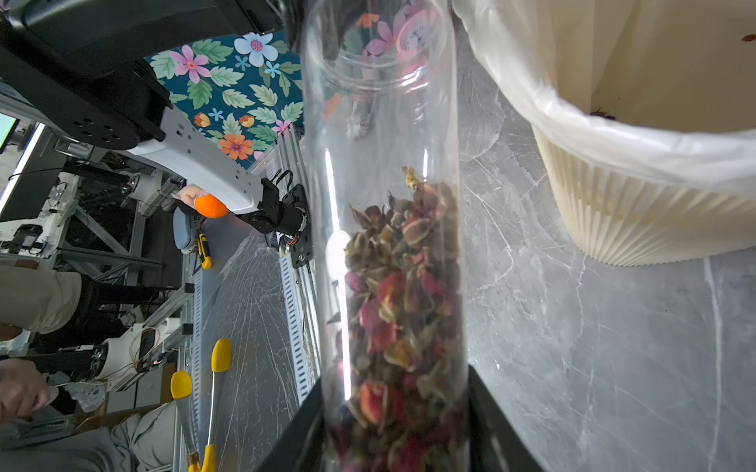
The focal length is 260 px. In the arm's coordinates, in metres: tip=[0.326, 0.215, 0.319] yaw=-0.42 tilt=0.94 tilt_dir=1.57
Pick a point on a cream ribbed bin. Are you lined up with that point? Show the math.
Cream ribbed bin: at (634, 222)
Going straight down, the gripper lands at: (506, 351)
Offset right in the picture ≈ 0.105 m
Offset up in the picture ≈ 0.072 m
Picture right, in the arm's axes = (cos(yaw), sin(yaw)) = (cos(-0.42), sin(-0.42)) = (0.913, -0.408)
Picture up, in the arm's axes = (-sin(yaw), cos(yaw)) = (0.408, 0.913)
Move = offset right * picture right + offset up * picture up = 0.105 * (0.913, -0.408) + 0.072 * (0.408, 0.913) = (0.125, 0.023) m
Target = tip + move = (0.326, 0.215) + (0.125, 0.023) = (0.451, 0.238) m
Length of the move = sqrt(0.125^2 + 0.023^2) = 0.127 m
Lined up (within 0.02 m)? 0.127 >= 0.02, so no
